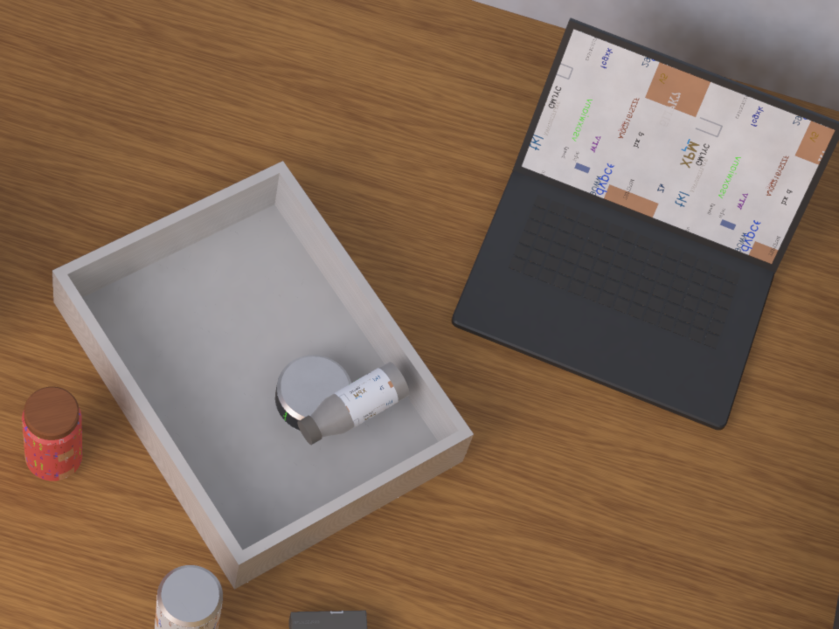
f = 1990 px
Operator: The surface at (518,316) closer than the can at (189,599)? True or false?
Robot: false
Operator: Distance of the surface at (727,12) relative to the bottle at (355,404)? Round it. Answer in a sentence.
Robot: Measured in 3D, the distance from the bottle at (355,404) to the surface at (727,12) is 0.7 meters.
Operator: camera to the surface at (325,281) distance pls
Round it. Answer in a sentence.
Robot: From where the picture was taken, the surface at (325,281) is about 2.3 meters away.
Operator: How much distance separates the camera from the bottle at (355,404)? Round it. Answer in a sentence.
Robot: The bottle at (355,404) is at a depth of 2.2 meters.
